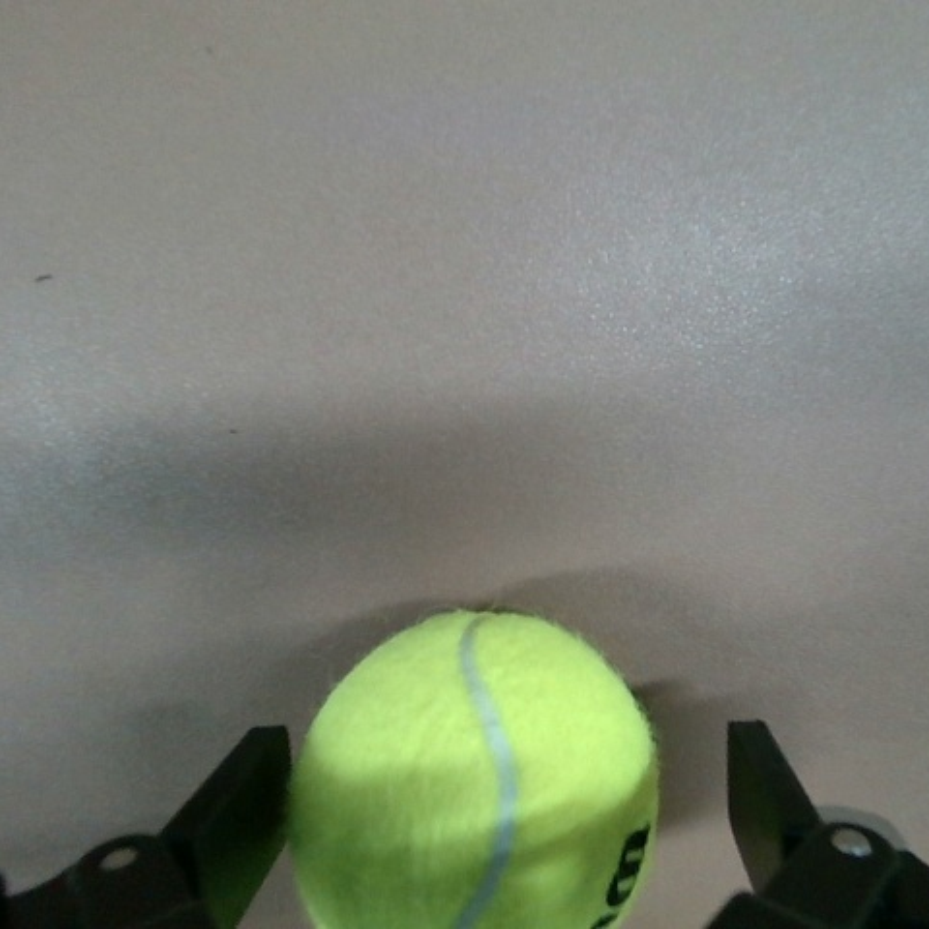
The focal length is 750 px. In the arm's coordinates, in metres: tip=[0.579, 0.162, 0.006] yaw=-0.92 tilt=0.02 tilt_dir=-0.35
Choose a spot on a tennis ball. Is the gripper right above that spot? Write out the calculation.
Tennis ball: at (475, 784)
Spot straight below the gripper: (510, 740)
Gap right in the image ~ -0.003 m
Gap up in the image ~ 0.015 m, ignoring height (the point only appears below the landing spot because of the viewpoint)
Image right, in the arm's axes = (cos(yaw), sin(yaw)) = (cos(-0.92), sin(-0.92)) = (0.606, -0.796)
Image up, in the arm's axes = (-sin(yaw), cos(yaw)) = (0.796, 0.606)
Move = gap right * image right + gap up * image up = -0.003 * (0.606, -0.796) + 0.015 * (0.796, 0.606) = (0.010, 0.011) m
New position = tip + move = (0.579, 0.162) + (0.010, 0.011) = (0.589, 0.173) m
Length of the move = sqrt(0.010**2 + 0.011**2) = 0.015 m
Lined up (within 0.02 m)? 0.015 < 0.02, so yes
